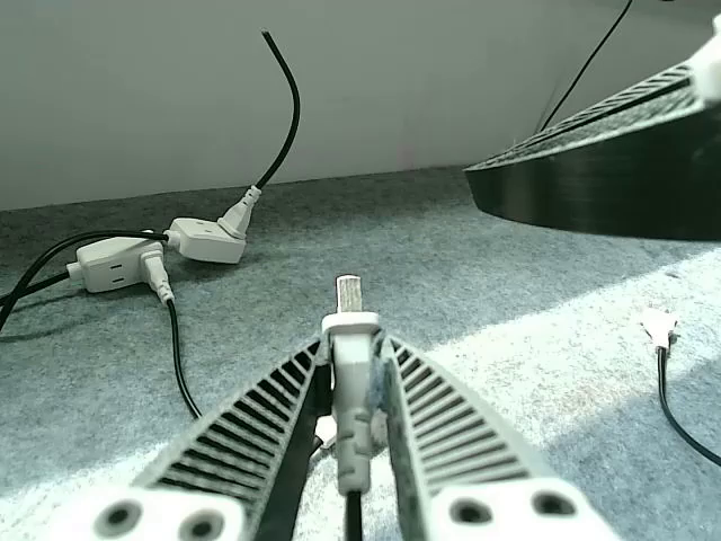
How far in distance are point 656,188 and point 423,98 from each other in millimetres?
500

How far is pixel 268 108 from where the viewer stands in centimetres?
47.4

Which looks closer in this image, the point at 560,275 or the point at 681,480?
the point at 681,480

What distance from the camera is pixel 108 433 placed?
24.3cm

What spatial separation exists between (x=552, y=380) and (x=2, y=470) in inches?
11.61

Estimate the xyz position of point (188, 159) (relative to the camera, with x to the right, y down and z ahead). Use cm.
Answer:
(-15.3, -10.0, 45.6)

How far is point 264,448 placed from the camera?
3.49 inches

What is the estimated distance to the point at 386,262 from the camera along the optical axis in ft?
1.36

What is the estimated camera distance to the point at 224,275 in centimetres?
36.6

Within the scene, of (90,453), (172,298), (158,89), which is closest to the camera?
(90,453)

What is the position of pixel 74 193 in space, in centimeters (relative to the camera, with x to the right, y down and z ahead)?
(-23.4, -6.4, 41.9)

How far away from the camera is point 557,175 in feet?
0.35

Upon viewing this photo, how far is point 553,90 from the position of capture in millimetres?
669

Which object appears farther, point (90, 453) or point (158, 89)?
point (158, 89)

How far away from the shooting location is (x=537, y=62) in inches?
24.68

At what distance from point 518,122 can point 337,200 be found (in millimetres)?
308

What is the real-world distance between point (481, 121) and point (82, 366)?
52.0 centimetres

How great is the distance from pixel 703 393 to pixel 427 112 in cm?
38.6

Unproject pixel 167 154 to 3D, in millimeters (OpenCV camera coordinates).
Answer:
(-168, -101, 445)

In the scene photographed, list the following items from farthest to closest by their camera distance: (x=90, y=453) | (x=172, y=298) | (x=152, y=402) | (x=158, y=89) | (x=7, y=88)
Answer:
(x=158, y=89) → (x=7, y=88) → (x=172, y=298) → (x=152, y=402) → (x=90, y=453)

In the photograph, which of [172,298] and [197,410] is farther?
[172,298]

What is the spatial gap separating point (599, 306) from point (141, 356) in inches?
13.20

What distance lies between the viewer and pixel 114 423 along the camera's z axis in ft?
0.81
